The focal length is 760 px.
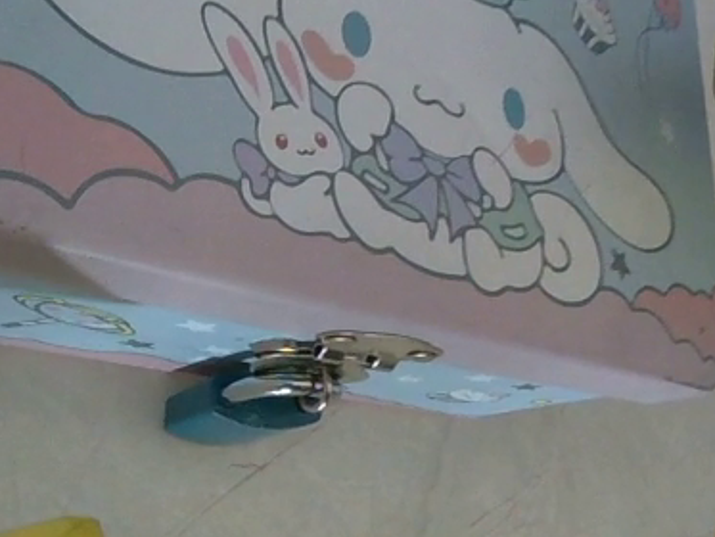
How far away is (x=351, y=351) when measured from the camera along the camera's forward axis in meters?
0.124

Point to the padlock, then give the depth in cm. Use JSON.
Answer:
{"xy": [246, 403], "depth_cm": 14.1}

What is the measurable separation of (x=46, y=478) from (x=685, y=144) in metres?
0.154

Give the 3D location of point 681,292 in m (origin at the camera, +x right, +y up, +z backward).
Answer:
(0.068, -0.005, -0.155)

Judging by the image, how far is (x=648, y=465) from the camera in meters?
0.249

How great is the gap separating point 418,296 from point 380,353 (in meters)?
0.016

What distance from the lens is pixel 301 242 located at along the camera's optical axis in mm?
105

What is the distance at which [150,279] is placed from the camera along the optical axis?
9.6 centimetres

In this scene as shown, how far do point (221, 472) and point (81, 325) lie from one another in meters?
0.056

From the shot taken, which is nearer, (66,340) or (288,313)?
(288,313)

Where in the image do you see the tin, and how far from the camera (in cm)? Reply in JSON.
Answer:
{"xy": [184, 39], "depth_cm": 10.2}

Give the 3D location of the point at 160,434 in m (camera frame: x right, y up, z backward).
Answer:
(-0.042, -0.035, -0.162)

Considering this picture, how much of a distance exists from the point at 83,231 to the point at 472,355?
0.220 feet

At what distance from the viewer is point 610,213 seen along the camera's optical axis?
0.485ft

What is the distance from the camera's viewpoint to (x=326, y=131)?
0.112 metres

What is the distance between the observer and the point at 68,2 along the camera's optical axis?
0.309ft

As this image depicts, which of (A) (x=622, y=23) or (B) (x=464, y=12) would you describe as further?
(A) (x=622, y=23)

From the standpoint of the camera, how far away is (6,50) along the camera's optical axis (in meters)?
0.089

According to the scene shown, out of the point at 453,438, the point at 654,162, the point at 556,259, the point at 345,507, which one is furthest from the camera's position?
the point at 453,438
